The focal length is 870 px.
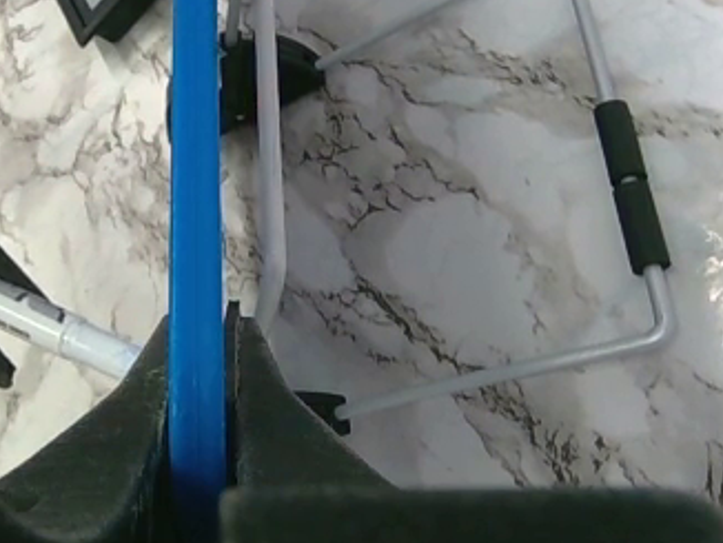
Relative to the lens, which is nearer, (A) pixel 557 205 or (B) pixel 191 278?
(B) pixel 191 278

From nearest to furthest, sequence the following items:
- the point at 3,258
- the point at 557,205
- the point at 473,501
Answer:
the point at 473,501 → the point at 3,258 → the point at 557,205

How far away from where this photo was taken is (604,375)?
0.262 metres

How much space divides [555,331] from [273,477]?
202 mm

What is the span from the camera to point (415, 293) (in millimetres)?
301

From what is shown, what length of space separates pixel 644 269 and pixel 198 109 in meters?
0.181

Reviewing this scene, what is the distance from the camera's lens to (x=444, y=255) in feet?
0.981

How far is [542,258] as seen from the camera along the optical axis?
0.281 m

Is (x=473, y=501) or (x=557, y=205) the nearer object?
(x=473, y=501)

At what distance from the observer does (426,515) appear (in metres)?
0.034

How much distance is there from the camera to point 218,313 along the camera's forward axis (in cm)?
10.1

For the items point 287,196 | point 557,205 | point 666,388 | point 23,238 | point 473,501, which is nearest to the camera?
point 473,501

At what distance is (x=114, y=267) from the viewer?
38.9cm

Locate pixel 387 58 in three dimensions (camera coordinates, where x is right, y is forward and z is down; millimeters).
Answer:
(9, 337, -83)

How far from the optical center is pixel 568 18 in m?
0.300

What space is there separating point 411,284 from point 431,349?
0.024 metres

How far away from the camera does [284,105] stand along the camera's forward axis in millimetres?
359

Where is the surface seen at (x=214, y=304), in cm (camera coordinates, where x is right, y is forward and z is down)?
(-1.7, 10.1, 0.4)

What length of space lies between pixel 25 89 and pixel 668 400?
37.9cm

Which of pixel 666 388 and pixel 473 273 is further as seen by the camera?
pixel 473 273

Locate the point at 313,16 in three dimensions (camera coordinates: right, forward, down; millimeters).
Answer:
(-21, 366, -109)

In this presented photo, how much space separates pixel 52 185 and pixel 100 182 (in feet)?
0.131

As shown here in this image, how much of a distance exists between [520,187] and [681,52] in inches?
2.48
